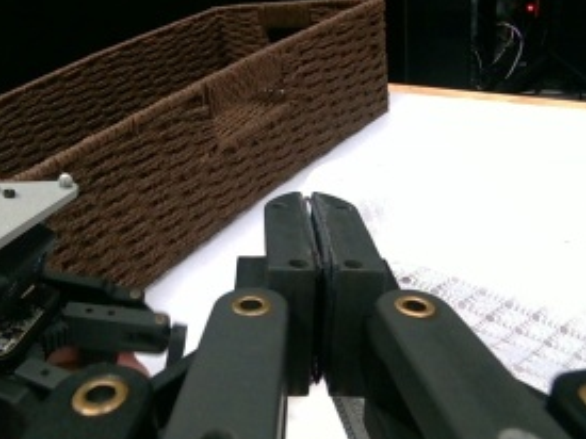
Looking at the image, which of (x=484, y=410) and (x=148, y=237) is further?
(x=148, y=237)

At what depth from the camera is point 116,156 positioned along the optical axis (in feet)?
0.98

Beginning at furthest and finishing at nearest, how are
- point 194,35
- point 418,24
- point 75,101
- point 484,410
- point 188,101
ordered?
point 418,24, point 194,35, point 75,101, point 188,101, point 484,410

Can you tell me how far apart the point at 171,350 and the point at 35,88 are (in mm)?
390

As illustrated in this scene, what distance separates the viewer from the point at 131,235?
322mm

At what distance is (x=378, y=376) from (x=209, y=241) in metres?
0.31

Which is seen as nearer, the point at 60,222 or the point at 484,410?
the point at 484,410

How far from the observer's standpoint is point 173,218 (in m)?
0.34

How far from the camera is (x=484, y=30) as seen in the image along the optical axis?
1.67 m

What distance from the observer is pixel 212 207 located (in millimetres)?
368

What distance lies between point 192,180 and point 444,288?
19.2 centimetres

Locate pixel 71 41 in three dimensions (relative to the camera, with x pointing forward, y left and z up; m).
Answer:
(1.006, 0.499, 0.401)

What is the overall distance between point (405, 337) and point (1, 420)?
167 millimetres

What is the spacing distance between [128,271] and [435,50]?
145.9cm

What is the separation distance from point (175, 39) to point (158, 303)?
37.9cm

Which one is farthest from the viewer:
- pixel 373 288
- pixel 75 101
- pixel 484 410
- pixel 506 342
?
pixel 75 101

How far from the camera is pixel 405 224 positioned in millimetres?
342

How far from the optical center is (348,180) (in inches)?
16.10

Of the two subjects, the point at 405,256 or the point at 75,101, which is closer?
the point at 405,256

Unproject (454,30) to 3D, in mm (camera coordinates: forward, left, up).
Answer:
(1507, -516, 605)

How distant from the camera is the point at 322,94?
0.42m

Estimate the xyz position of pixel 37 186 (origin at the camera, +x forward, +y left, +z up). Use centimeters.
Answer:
(18.5, 10.6, 1.4)

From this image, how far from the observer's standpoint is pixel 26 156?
47.9cm
